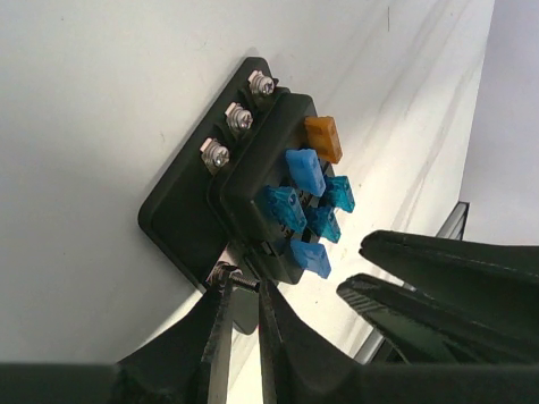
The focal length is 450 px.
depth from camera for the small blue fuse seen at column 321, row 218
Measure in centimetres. 15.6
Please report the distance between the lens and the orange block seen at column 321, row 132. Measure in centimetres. 14.3
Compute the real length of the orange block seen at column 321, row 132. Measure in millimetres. 15
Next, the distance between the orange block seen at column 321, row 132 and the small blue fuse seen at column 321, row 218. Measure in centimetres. 3.1
